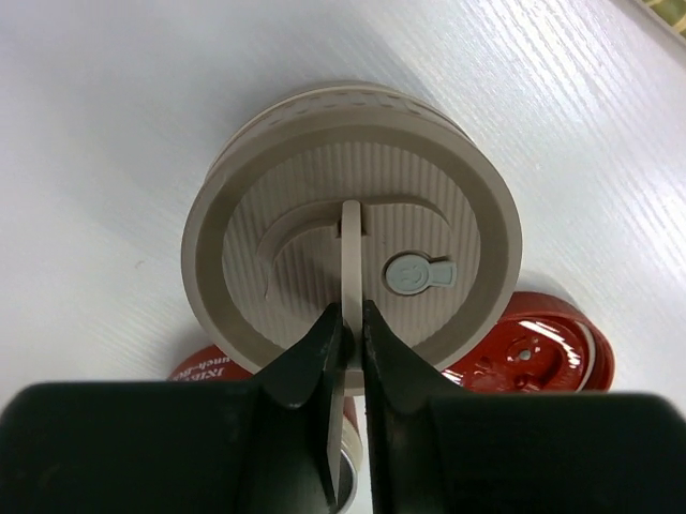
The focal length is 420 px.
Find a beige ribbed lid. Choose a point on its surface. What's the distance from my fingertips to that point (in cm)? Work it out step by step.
Where the fingertips would meet: pixel (351, 311), depth ≈ 14.9 cm
Beige ribbed lid: pixel (450, 220), depth ≈ 13.9 cm
Forward = object depth - fingertip depth = 13.9 - 14.9 = -1.0 cm
Right of the fingertips ≈ 3.3 cm
Down from the fingertips ≈ -3.2 cm
Total distance = sqrt(forward^2 + right^2 + down^2) = sqrt((-1.0)^2 + 3.3^2 + (-3.2)^2) = 4.7 cm
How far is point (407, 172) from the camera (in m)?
0.128
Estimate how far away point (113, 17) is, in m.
0.154
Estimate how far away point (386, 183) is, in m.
0.129
